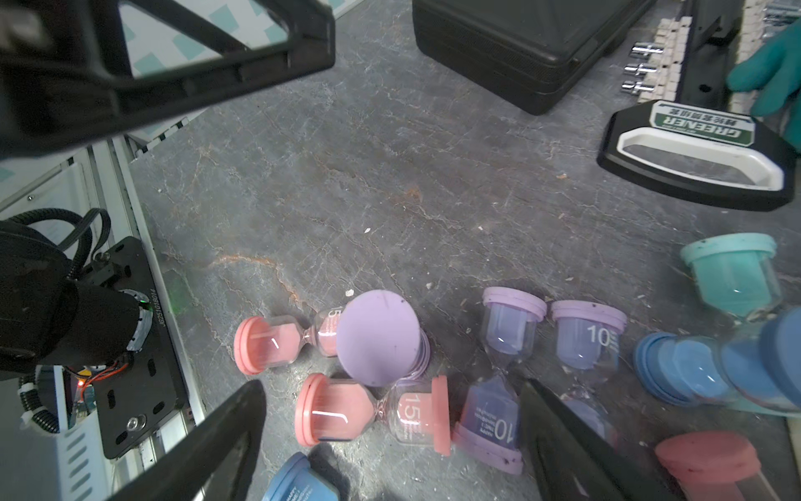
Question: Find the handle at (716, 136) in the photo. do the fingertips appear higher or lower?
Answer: In the photo, the fingertips appear lower than the handle at (716, 136).

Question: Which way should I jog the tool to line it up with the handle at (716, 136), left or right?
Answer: Pretty sure it's right.

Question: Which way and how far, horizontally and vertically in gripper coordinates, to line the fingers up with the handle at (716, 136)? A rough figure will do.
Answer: Go 11 in right and 2 in up.

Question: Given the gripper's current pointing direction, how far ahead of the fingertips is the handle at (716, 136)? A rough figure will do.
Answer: About 8 in, forward only.

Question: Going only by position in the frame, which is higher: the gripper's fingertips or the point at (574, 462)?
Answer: The gripper's fingertips are higher in the frame.

